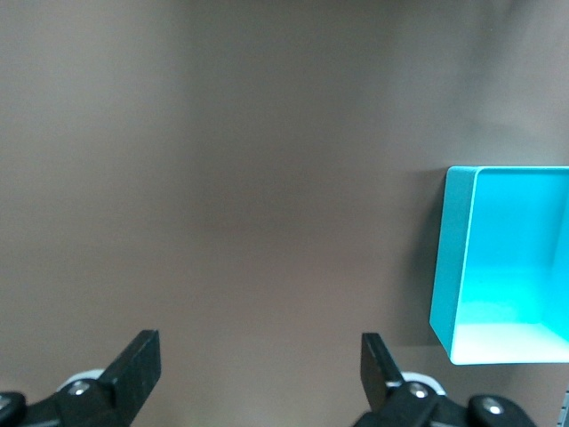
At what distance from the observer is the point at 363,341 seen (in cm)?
14.4

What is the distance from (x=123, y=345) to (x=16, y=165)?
336 millimetres

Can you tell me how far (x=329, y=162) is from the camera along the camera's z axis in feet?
1.73

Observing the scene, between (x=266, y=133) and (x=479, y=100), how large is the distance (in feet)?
1.07

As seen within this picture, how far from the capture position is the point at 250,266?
0.57 meters

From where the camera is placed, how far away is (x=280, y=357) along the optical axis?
0.61 metres

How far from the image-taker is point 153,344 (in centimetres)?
14.4

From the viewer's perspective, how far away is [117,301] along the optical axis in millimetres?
574

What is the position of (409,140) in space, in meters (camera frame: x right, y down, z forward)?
(0.188, -0.113, 0.526)

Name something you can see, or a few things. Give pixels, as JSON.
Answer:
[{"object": "box", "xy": [456, 267]}]

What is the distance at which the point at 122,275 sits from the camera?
1.846 feet

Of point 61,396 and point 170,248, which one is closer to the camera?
point 61,396

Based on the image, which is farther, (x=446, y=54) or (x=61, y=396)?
(x=446, y=54)

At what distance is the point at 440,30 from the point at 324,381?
60.5 centimetres

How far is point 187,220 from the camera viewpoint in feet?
1.78

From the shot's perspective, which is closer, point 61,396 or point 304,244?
point 61,396

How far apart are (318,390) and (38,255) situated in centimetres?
53.4

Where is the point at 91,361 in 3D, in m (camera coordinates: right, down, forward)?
(-0.344, 0.258, 0.600)
